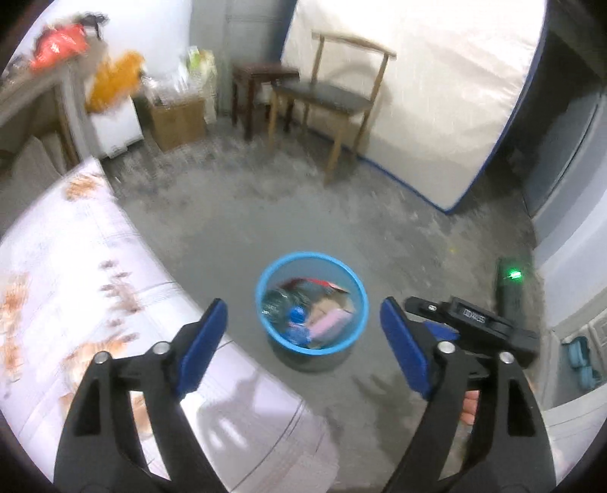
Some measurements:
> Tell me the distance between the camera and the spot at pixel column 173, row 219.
84.2 cm.
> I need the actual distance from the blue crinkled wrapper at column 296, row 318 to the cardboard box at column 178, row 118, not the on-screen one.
120.3 cm.
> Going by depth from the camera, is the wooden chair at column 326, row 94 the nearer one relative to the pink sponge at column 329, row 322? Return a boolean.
False
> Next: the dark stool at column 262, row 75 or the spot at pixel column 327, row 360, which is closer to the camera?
The spot at pixel column 327, row 360.
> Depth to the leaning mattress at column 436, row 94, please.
86.5 cm.
